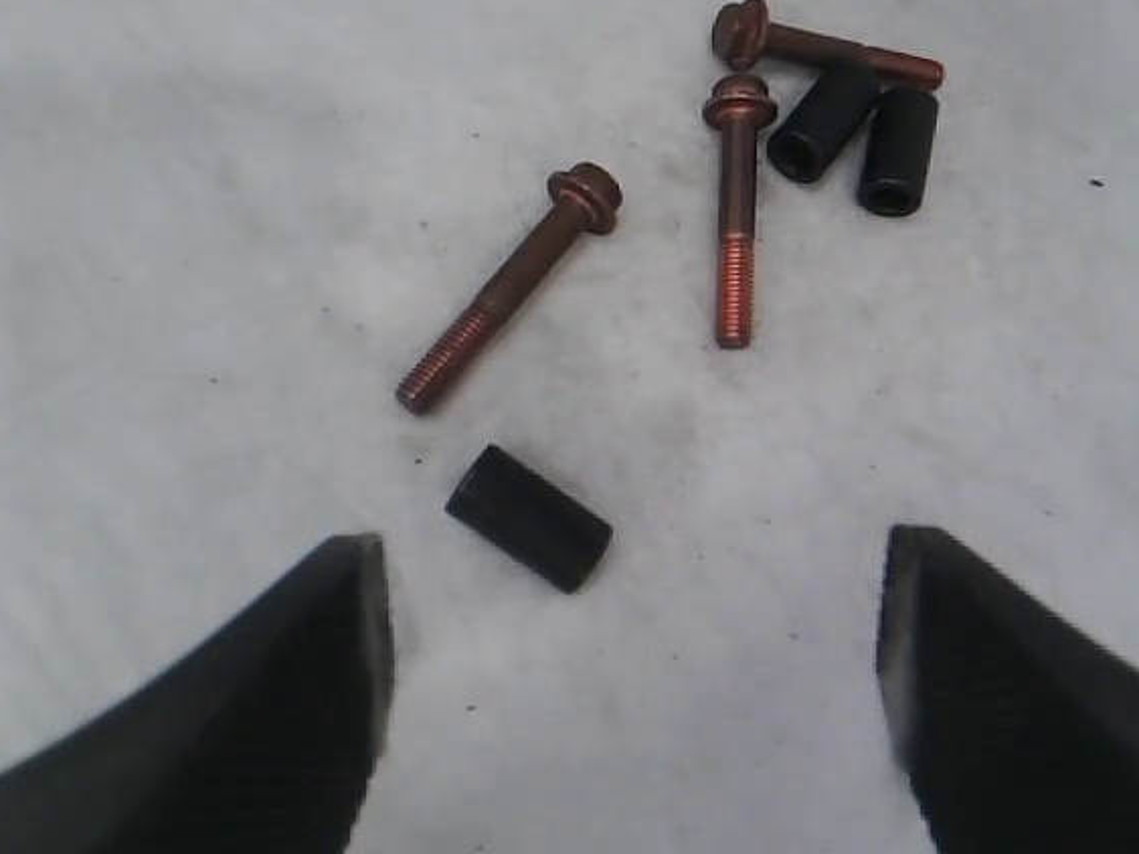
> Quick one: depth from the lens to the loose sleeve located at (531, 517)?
That's 21.0 centimetres.
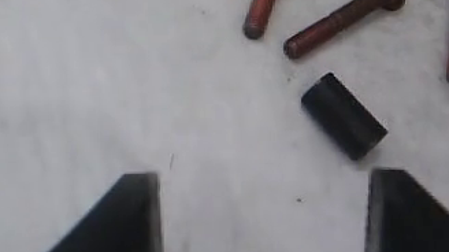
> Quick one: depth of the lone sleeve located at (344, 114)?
That's 26.2 centimetres.
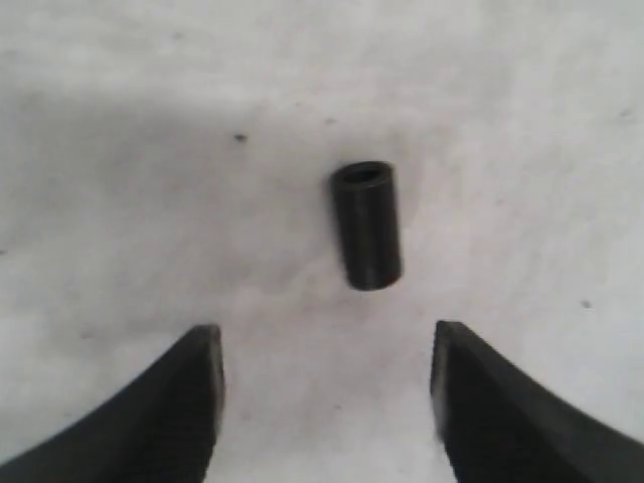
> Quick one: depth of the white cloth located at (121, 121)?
That's 10.5 centimetres.
